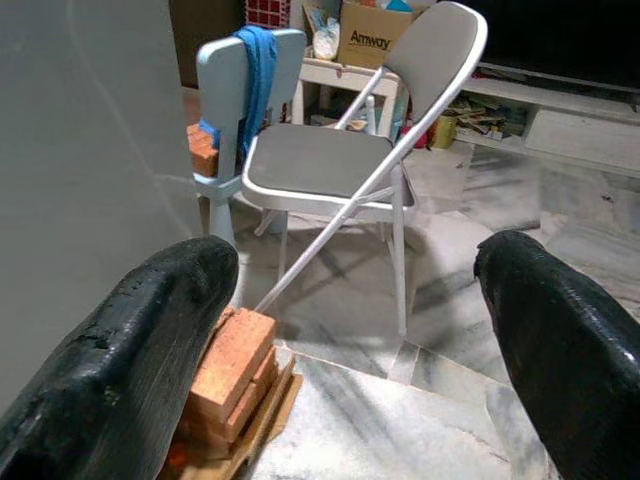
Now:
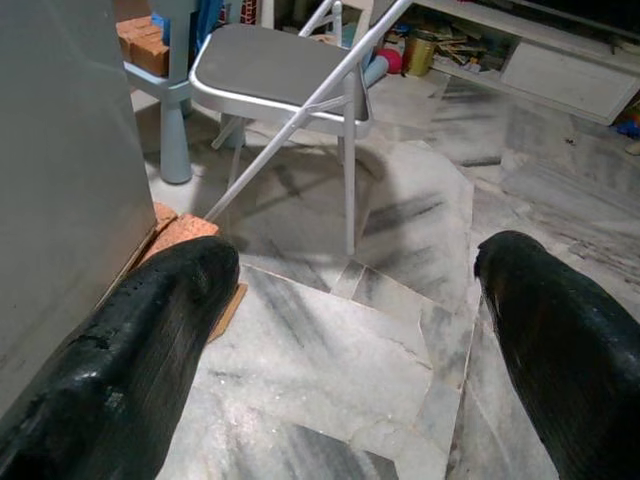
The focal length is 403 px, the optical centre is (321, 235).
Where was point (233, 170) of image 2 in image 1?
[282, 258]
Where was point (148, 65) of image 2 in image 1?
[199, 167]
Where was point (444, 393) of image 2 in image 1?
out of view
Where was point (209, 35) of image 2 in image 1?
[255, 137]
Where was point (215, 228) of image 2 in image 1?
[271, 321]
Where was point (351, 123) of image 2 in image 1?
[399, 210]
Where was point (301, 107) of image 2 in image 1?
[350, 199]
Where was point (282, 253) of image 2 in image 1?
[333, 338]
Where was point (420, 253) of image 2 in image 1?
[474, 329]
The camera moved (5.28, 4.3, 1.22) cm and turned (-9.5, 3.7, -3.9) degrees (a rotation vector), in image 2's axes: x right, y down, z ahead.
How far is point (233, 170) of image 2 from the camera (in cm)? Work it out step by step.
Match in image 1: (282, 258)
Lens distortion: small
Without the rotation = (282, 258) rotated by (9.5, -3.7, 3.9) degrees = (256, 187)
Shift in x = 256 − 233 = 23 px
Pixels from centre = 256 − 321 = -65 px
Depth = (focal length × move right − pixels from centre × move ahead) / shift = (403 × 5.28 − (-65) × 1.22) / 23 = (2127.84 − (-79.3)) / 23 = 2207.14 / 23 = 96.0 cm
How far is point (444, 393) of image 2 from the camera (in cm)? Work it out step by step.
Match in image 1: out of view, so can't triangulate
Depth by eye ≈ 84.6 cm
